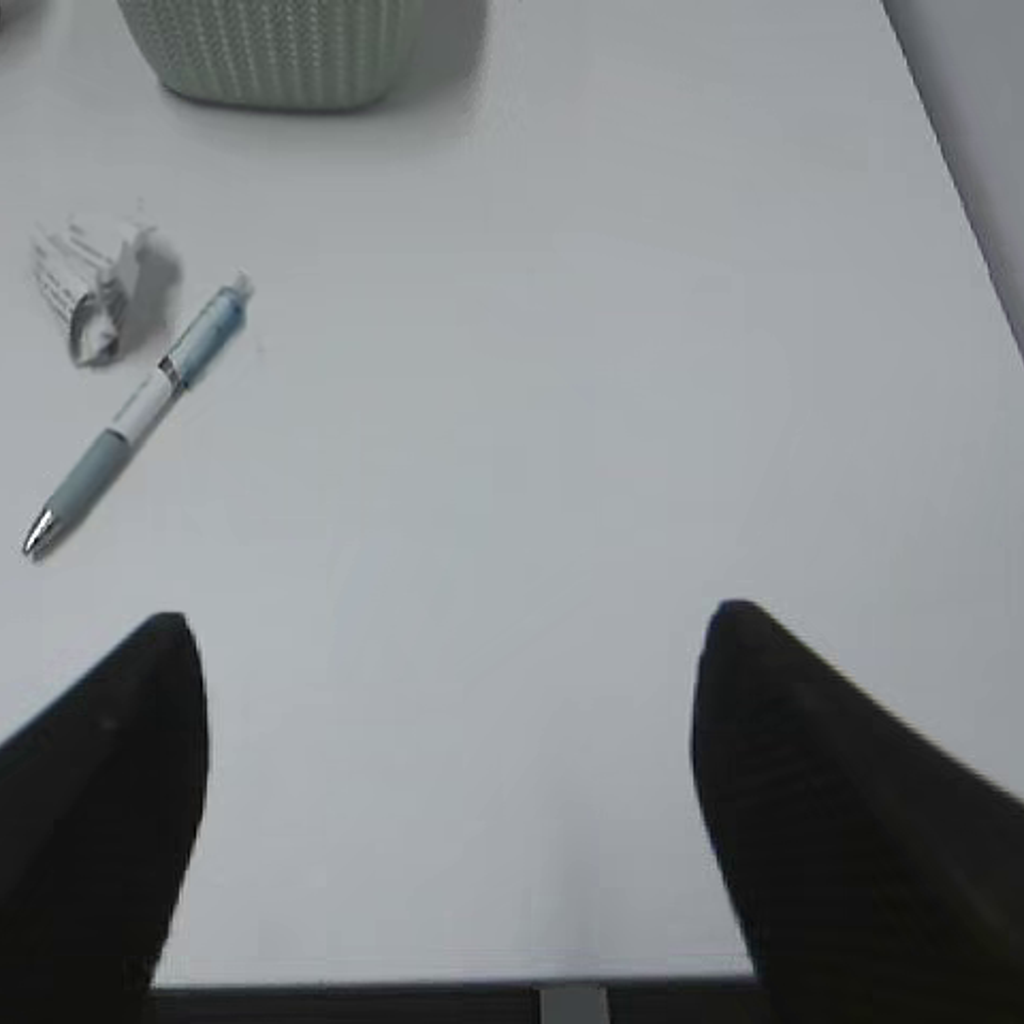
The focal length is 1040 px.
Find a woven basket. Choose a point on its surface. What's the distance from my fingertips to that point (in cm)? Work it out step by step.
Where the fingertips would meet: at (457, 692), depth ≈ 12.1 cm
Woven basket: at (284, 54), depth ≈ 47.2 cm
Forward = object depth - fingertip depth = 47.2 - 12.1 = 35.1 cm
Right of the fingertips ≈ -8.1 cm
Down from the fingertips ≈ -21.3 cm
Total distance = sqrt(forward^2 + right^2 + down^2) = sqrt(35.1^2 + (-8.1)^2 + (-21.3)^2) = 41.8 cm
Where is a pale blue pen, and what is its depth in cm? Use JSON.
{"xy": [218, 321], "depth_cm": 43.0}
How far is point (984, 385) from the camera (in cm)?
43.5
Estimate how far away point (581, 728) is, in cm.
35.1
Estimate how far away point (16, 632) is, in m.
0.361
